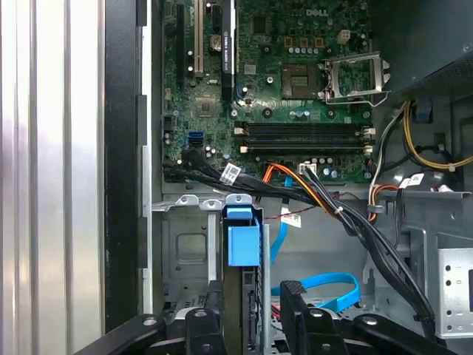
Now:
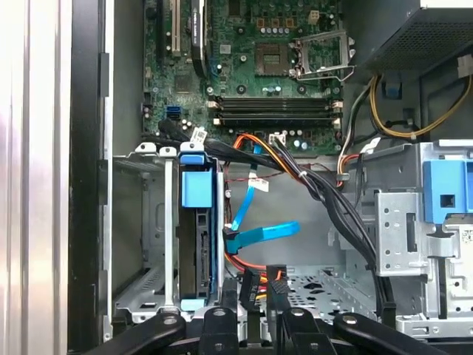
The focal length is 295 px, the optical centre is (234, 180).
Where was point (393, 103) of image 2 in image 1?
[422, 126]
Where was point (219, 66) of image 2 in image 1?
[244, 89]
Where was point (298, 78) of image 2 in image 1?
[328, 101]
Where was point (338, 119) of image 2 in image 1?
[371, 147]
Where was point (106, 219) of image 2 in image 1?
[145, 283]
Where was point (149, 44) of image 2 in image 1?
[168, 64]
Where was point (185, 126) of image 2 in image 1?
[208, 154]
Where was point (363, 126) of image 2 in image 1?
[393, 152]
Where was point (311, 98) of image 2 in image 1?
[341, 123]
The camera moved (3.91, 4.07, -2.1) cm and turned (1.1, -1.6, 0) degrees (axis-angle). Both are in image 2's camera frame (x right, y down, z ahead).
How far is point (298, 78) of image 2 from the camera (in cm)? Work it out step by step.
Match in image 1: (328, 101)
Lens distortion: small
Without the rotation = (328, 101) rotated by (-1.1, 1.6, 0) degrees = (337, 106)
Parallax in x = 337 - 298 = 39 px
Pixels from centre = 337 - 234 = 103 px
Depth = (focal length · move right - pixels from centre · move ahead) / parallax = (295 · 3.91 - 103 · (-2.1)) / 39 = (1153.45 - (-216.3)) / 39 = 1369.75 / 39 = 35.1 cm
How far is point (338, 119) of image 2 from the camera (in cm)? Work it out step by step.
Match in image 1: (371, 147)
Lens distortion: small
Without the rotation = (371, 147) rotated by (-1.1, 1.6, 0) degrees = (381, 152)
Parallax in x = 381 - 338 = 43 px
Pixels from centre = 381 - 234 = 147 px
Depth = (focal length · move right - pixels from centre · move ahead) / parallax = (295 · 3.91 - 147 · (-2.1)) / 43 = (1153.45 - (-308.7)) / 43 = 1462.15 / 43 = 34.0 cm
